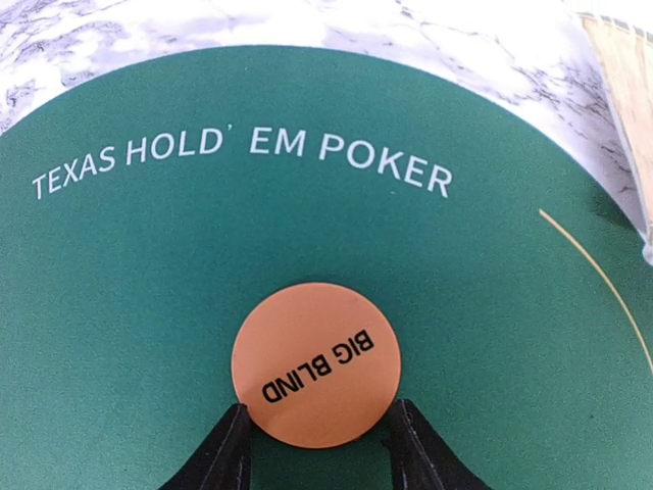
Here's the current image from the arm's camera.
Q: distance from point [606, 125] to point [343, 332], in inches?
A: 6.6 inches
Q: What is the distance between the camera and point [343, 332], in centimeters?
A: 9.6 centimeters
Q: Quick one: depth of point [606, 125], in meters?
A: 0.131 meters
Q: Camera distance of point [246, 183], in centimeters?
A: 11.4 centimeters
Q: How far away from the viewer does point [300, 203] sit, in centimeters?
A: 11.2 centimeters
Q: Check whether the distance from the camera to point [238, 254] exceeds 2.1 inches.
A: Yes
